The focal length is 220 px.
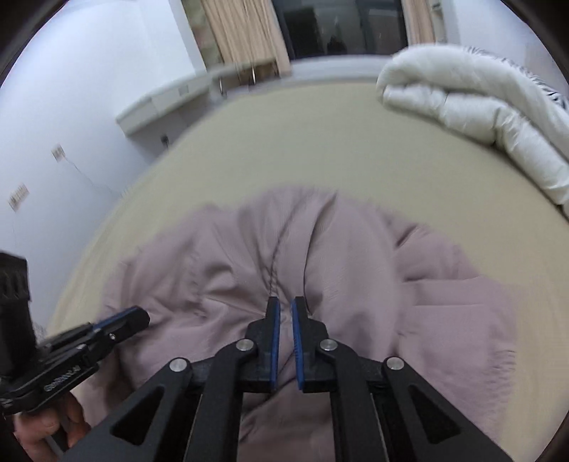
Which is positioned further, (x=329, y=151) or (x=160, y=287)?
(x=329, y=151)

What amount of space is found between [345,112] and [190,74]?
1.97m

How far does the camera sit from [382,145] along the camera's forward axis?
42.7 centimetres

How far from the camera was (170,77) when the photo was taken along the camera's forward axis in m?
1.52

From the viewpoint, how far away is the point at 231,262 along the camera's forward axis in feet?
0.51

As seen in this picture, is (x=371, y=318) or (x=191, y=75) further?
(x=191, y=75)

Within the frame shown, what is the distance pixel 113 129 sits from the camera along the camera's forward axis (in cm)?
122.2

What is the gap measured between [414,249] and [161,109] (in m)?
1.81

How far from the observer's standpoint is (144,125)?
151.6cm

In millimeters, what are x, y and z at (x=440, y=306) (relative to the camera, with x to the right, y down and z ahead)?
(110, 43, 121)

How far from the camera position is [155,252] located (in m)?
0.20

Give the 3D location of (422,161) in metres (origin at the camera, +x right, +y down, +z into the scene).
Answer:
(0.288, -0.176, 0.364)

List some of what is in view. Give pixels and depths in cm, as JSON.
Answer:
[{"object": "white desk", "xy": [166, 103], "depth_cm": 125.6}]

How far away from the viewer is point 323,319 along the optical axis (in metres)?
0.12

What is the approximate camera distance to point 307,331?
86mm

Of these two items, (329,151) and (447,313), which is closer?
(447,313)

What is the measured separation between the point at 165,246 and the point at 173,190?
0.37m

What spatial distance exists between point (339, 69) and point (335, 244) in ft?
9.06
